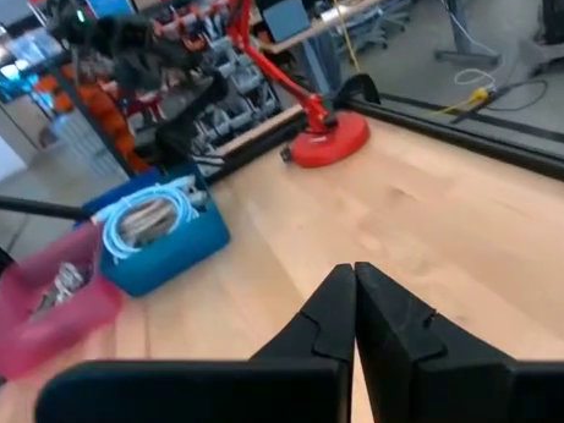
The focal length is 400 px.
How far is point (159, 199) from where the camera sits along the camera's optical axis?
651 millimetres

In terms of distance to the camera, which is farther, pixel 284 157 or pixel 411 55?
pixel 411 55

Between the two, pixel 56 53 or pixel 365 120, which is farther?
pixel 56 53

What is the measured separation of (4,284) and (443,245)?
2.322 ft

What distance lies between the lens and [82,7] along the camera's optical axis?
2.150ft

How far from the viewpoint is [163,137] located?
0.743m

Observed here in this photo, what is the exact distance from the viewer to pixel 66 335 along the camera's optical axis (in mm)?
562

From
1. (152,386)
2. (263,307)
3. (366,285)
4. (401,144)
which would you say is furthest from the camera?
(401,144)

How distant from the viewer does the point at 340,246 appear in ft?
1.590

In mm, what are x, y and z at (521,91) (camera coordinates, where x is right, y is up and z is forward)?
(1498, 753, 2336)

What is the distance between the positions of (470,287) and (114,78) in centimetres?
59.4

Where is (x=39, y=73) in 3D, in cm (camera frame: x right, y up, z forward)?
(-149.1, 85.1, 253.7)

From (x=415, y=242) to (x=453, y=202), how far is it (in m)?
0.076

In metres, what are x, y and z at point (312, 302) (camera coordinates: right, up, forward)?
(0.006, -0.018, 0.079)

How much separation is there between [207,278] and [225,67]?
1.942 m

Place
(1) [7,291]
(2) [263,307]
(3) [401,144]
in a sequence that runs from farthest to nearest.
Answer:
1. (1) [7,291]
2. (3) [401,144]
3. (2) [263,307]

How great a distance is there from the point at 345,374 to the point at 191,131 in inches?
31.07

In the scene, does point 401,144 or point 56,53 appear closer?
point 401,144

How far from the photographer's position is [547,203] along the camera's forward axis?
0.390 meters

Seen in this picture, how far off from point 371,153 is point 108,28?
467 mm

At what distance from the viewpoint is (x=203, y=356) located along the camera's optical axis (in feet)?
1.436

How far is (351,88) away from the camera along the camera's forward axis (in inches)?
32.91

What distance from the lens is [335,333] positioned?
65 mm
